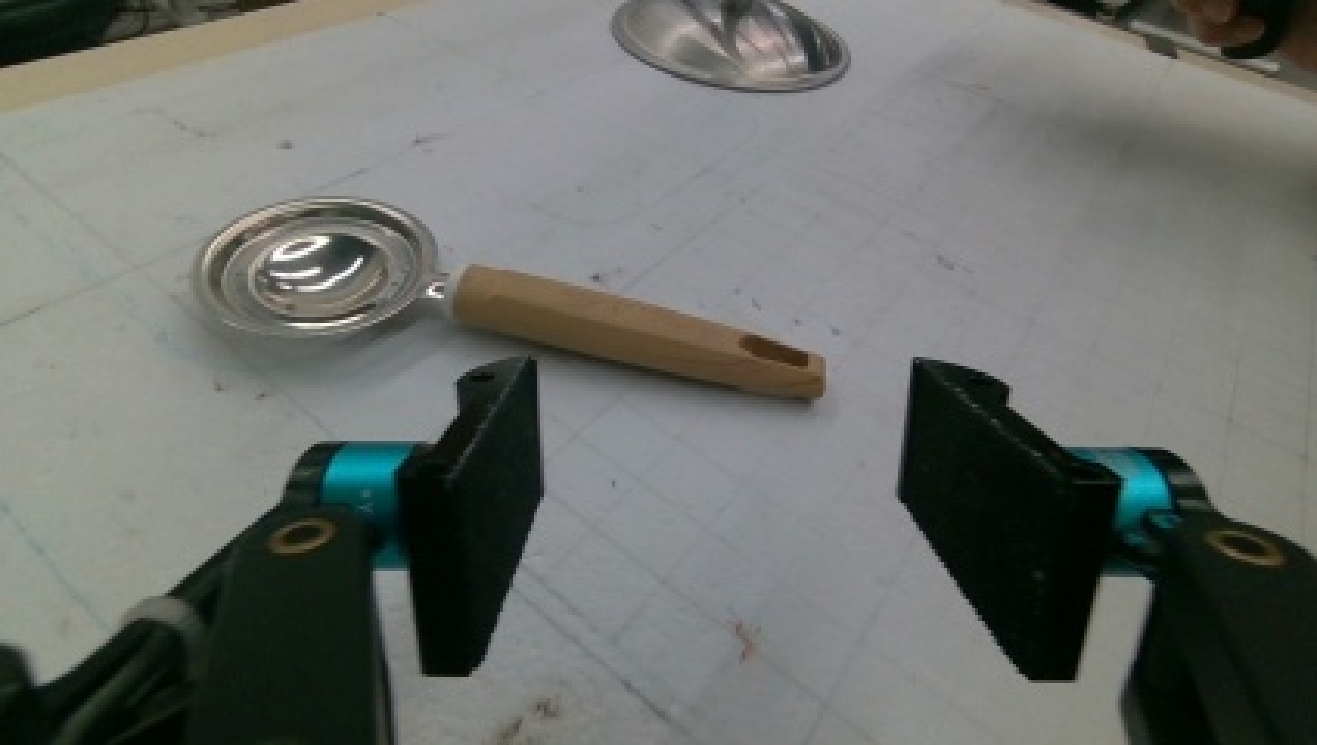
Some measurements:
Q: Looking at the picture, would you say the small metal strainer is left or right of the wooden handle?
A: left
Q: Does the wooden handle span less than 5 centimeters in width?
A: yes
